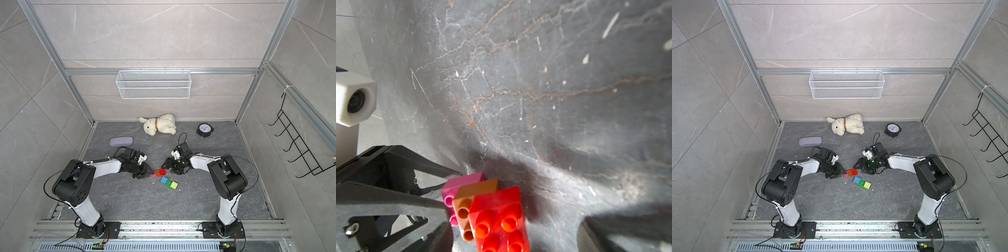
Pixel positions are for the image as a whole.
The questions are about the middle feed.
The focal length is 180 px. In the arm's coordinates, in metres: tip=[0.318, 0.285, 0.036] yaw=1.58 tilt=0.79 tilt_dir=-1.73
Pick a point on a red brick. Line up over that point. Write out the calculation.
Red brick: pixel (498, 223)
Spot straight below the gripper: (547, 205)
Gap right in the image ≈ -0.017 m
Gap up in the image ≈ -0.009 m
Image right, in the arm's axes = (cos(yaw), sin(yaw)) = (cos(1.58), sin(1.58)) = (-0.009, 1.000)
Image up, in the arm's axes = (-sin(yaw), cos(yaw)) = (-1.000, -0.009)
Move = gap right × image right + gap up × image up = -0.017 × (-0.009, 1.000) + (-0.009) × (-1.000, -0.009) = (0.009, -0.017) m
Goal = tip + move = (0.318, 0.285) + (0.009, -0.017) = (0.327, 0.268) m
Length of the move = √(0.009² + (-0.017)²) = 0.019 m
Lined up before the move (within 0.02 m)? 0.019 < 0.02, so yes
